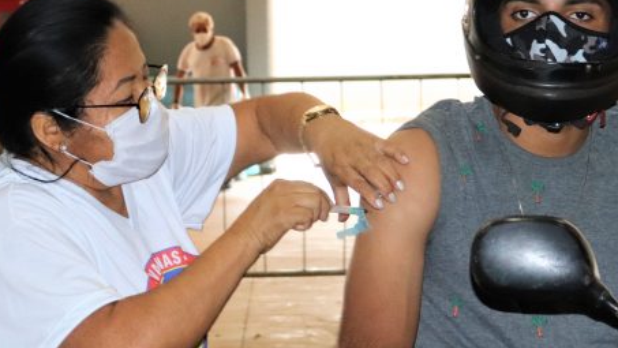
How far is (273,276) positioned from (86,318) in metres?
5.03

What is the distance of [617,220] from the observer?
2034 millimetres

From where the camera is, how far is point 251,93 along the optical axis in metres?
12.8

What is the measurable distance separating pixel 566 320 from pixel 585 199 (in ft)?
0.70

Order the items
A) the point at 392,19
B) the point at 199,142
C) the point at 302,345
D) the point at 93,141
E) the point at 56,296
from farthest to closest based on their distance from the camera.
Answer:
the point at 392,19 > the point at 302,345 > the point at 199,142 > the point at 93,141 > the point at 56,296

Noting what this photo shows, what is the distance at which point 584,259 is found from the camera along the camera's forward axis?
1.33m

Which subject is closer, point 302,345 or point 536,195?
point 536,195

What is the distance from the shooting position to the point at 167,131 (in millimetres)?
2356

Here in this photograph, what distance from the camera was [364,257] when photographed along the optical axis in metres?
1.99

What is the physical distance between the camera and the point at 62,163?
222 cm

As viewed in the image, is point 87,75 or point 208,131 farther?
point 208,131

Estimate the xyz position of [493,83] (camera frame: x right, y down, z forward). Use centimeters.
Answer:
(31, -15, 205)

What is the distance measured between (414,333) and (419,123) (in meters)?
0.37

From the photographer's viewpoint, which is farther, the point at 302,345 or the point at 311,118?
the point at 302,345

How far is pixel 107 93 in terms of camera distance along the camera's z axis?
2.18 meters

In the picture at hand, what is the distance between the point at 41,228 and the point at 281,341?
12.7 ft

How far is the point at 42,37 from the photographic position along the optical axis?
207 centimetres

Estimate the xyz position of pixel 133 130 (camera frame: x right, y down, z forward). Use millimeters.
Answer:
(-328, -81, 2223)

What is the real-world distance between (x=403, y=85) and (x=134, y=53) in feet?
53.0

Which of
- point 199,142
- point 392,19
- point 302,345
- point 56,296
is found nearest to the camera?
point 56,296

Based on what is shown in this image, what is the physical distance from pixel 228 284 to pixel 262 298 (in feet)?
16.1

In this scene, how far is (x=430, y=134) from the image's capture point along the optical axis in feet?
6.78

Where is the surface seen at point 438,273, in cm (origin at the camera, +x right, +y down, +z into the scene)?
(22, 17, 204)
